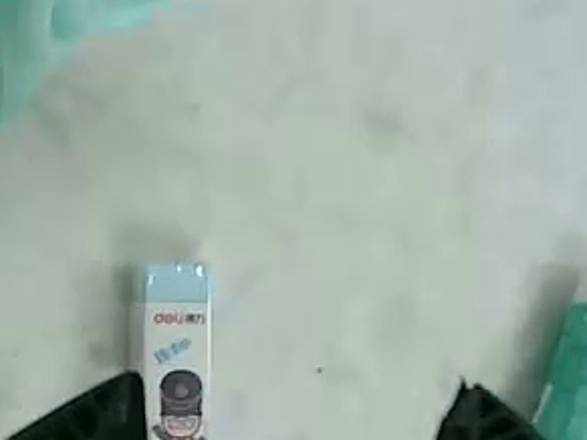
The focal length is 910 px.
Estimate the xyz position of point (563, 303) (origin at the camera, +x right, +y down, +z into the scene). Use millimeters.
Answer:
(71, 22, 250)

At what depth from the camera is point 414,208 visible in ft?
0.787

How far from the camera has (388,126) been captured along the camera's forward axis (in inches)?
9.46

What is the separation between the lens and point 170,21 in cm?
22.5

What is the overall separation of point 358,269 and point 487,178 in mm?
44

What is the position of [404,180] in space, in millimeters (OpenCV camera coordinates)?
(28, -10, 240)

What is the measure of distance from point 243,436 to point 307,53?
9.8 cm

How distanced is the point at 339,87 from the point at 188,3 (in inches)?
1.73

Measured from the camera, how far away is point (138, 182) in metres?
0.217

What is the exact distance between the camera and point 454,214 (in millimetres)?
243

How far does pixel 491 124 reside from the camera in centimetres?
25.0

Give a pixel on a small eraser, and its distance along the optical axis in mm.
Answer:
(176, 396), 205 mm

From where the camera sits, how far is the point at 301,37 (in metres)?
0.236

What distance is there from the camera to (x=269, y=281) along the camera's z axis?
224 millimetres

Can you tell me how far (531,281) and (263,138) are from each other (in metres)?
0.082
